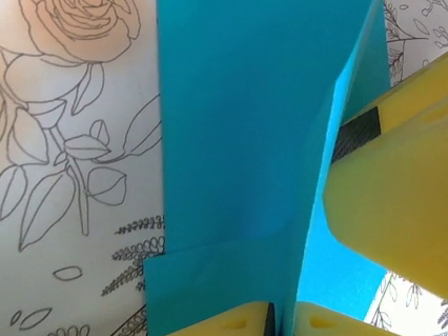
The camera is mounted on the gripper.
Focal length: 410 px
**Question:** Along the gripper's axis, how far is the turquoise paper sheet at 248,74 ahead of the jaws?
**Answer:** 4.9 centimeters.

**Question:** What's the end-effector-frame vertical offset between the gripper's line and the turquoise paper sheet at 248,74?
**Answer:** Up by 4.5 centimeters.

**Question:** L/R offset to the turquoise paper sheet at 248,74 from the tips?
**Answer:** Left by 0.9 centimeters.

